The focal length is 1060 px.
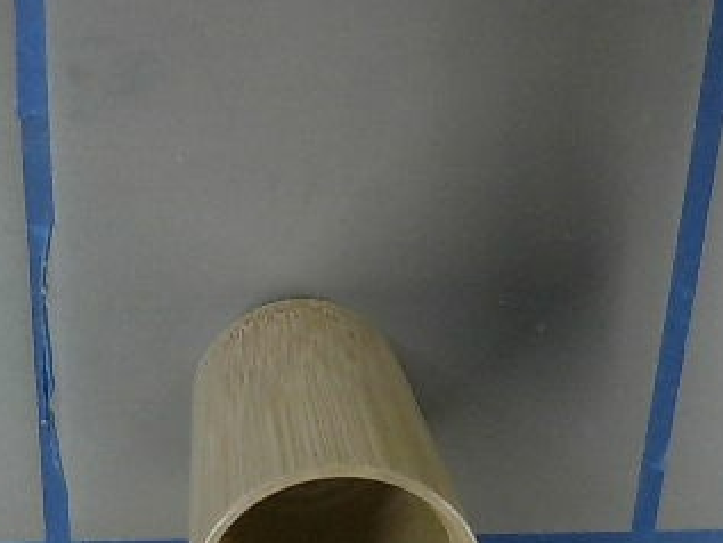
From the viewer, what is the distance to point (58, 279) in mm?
376

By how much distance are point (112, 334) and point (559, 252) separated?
16.7 cm

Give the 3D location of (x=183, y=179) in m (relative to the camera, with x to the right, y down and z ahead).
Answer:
(-0.063, -0.033, 0.371)

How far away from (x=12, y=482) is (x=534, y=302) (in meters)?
0.212

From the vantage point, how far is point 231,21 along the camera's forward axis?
355 millimetres

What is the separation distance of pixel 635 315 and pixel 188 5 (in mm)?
201

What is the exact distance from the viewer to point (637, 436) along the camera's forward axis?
429 mm

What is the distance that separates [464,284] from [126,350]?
128 millimetres

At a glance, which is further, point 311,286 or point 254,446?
point 311,286

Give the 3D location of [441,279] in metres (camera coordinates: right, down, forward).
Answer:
(0.029, 0.003, 0.397)

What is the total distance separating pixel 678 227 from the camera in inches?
15.84

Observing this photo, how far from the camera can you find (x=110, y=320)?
0.384 meters

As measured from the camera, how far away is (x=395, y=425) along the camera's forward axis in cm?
31.0

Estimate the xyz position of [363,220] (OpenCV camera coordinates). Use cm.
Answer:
(0.1, -1.8, 38.5)

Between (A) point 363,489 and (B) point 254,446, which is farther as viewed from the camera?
(A) point 363,489

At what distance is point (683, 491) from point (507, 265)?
0.125 m

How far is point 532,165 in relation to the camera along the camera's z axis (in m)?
0.387

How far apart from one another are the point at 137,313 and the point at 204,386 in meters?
0.039

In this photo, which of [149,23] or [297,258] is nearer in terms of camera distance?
[149,23]

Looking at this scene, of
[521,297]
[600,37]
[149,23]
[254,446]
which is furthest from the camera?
[521,297]

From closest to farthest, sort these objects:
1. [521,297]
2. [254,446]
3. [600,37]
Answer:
[254,446] → [600,37] → [521,297]

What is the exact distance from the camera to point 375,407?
0.315m

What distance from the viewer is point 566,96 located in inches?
14.96
